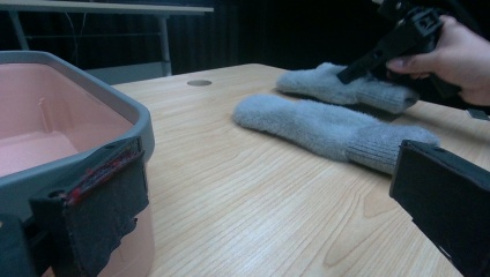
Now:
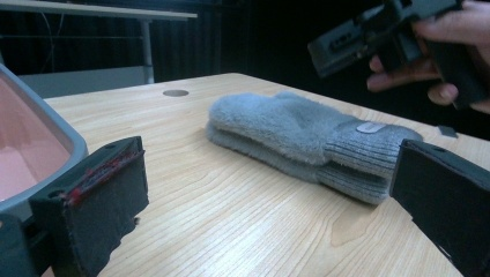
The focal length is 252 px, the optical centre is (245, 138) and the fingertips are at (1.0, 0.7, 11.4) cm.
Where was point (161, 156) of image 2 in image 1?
[192, 139]
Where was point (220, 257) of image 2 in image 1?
[259, 225]
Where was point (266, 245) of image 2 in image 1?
[301, 215]
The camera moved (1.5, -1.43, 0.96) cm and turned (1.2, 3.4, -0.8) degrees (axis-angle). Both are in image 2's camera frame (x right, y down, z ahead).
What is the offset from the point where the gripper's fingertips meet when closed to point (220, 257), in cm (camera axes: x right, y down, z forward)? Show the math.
Match in image 1: (259, 225)
Lens distortion: small
Corrected for the turn = (259, 225) rotated by (-1.2, -3.4, 0.8) degrees = (243, 231)
Disparity in y = 231 - 257 = -26 px
Pixels from centre = 231 - 138 = 93 px
Depth = (focal length * move down - pixels from centre * move ahead) / disparity = (252 * (-1.43) - 93 * 0.96) / (-26) = (-360.36 - 89.28) / (-26) = -449.64 / (-26) = 17.3 cm
Right of the camera = (x - centre x) * depth / focal length = (220 - 245) * 17.3 / 252 = -1.7 cm
Down from the camera = (y - centre y) * depth / focal length = (257 - 138) * 17.3 / 252 = 8.2 cm
From the fingertips = (right, down, depth) - fingertips = (-1.7, 8.2, 17.3) - (1.0, 0.7, 11.4) = (-2.7, 7.5, 5.9) cm
Between the fingers? no
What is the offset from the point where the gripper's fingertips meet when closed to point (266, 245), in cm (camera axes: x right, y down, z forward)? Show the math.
Match in image 1: (301, 215)
Lens distortion: small
Corrected for the turn = (301, 215) rotated by (-1.2, -3.4, 0.8) degrees = (285, 221)
Disparity in y = 221 - 245 = -24 px
Pixels from centre = 221 - 138 = 83 px
Depth = (focal length * move down - pixels from centre * move ahead) / disparity = (252 * (-1.43) - 83 * 0.96) / (-24) = (-360.36 - 79.68) / (-24) = -440.04 / (-24) = 18.3 cm
Right of the camera = (x - centre x) * depth / focal length = (266 - 245) * 18.3 / 252 = 1.5 cm
Down from the camera = (y - centre y) * depth / focal length = (245 - 138) * 18.3 / 252 = 7.8 cm
From the fingertips = (right, down, depth) - fingertips = (1.5, 7.8, 18.3) - (1.0, 0.7, 11.4) = (0.5, 7.1, 6.9) cm
Between the fingers? no
